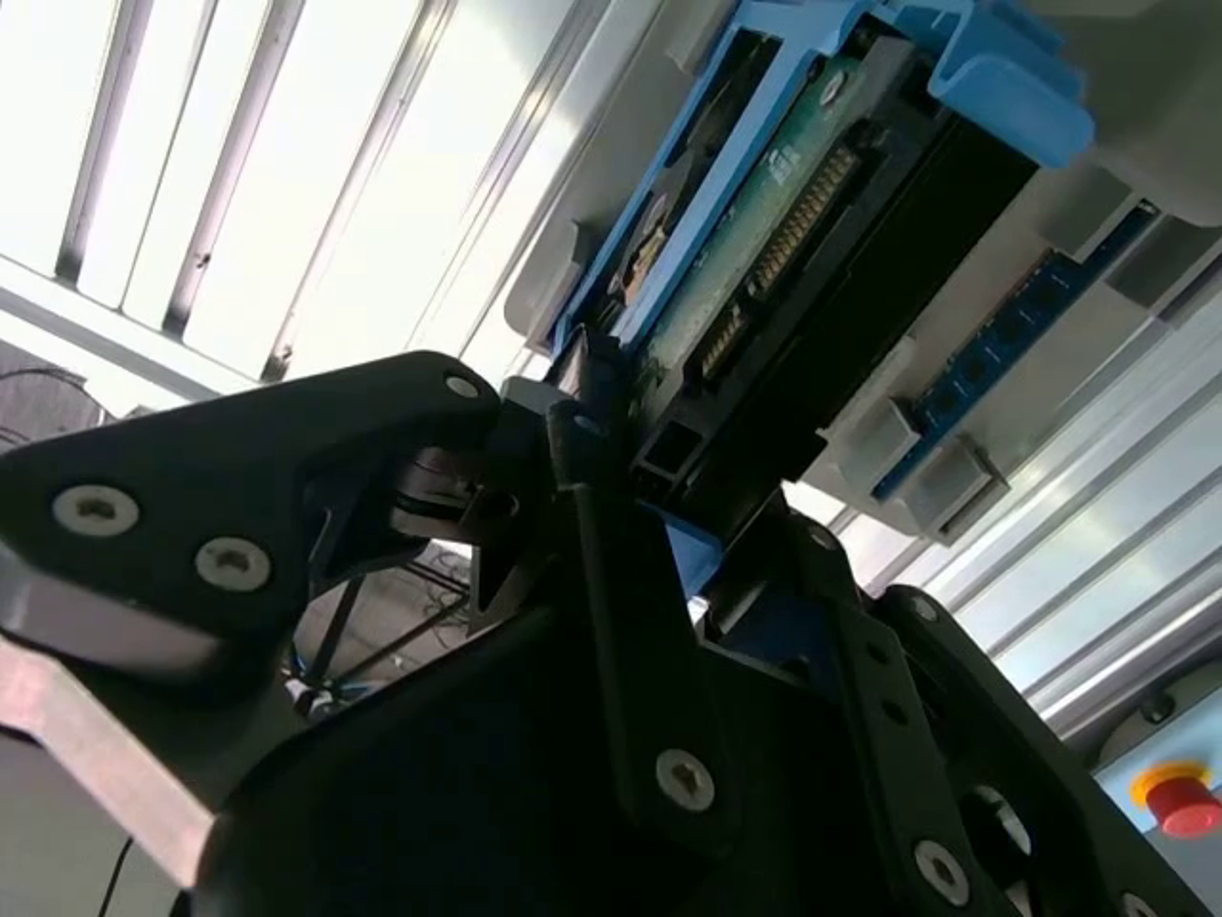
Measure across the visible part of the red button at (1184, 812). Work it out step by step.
Actual size: about 2.8 cm
Edges: (1184, 778), (1184, 837)
Size in the image = 837 - 778 = 59 px
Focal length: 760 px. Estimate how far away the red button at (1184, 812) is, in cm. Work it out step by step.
Distance = focal length * actual size / size in the image = 760 * 2.8 / 59 = 36.1 cm
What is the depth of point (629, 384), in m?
0.136
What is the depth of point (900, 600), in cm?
11.9
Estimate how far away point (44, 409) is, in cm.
127.0
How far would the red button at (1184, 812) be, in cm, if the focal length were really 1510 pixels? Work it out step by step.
Distance = focal length * actual size / size in the image = 1510 * 2.8 / 59 = 71.7 cm
